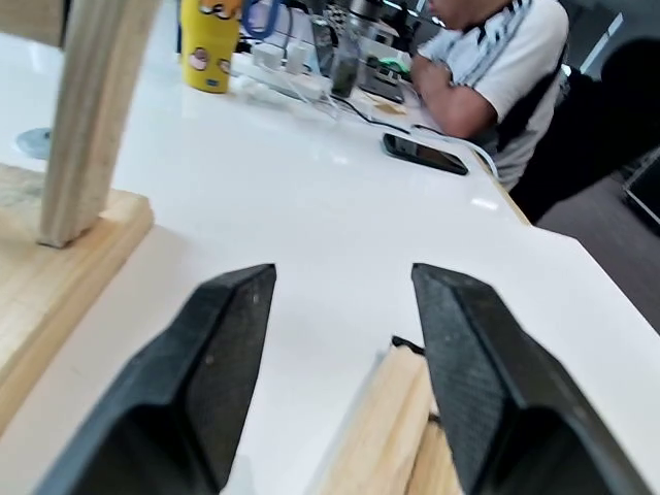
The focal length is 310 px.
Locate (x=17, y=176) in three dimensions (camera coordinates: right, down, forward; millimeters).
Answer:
(-221, -60, 215)

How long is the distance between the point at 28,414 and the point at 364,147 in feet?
1.645

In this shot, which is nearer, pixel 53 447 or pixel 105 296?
pixel 53 447

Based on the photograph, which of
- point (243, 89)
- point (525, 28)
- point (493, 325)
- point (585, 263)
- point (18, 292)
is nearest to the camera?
point (493, 325)

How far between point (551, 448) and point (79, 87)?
7.99 inches

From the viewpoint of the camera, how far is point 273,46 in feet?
2.015

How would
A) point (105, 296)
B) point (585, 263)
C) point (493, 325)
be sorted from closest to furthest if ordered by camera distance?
point (493, 325) → point (105, 296) → point (585, 263)

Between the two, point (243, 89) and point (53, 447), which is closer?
point (53, 447)

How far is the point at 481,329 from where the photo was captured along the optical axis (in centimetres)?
6.1

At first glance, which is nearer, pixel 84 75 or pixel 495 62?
pixel 84 75

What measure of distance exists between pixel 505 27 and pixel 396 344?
2.846 feet

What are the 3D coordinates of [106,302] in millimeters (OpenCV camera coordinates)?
(-140, 24, 192)

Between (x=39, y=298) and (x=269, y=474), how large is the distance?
0.144 metres

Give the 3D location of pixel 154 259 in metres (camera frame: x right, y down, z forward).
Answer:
(-0.132, -0.003, 0.228)

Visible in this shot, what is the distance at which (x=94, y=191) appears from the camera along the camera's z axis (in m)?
0.182

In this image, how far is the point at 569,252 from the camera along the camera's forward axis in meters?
0.425

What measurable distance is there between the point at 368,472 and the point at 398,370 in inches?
2.39

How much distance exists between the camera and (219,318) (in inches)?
2.51

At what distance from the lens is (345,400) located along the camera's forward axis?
0.186 meters

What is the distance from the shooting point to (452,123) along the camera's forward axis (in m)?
0.748

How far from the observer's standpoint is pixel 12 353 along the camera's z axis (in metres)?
0.137

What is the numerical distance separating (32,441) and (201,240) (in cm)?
15.7

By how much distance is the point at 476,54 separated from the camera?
0.772 meters
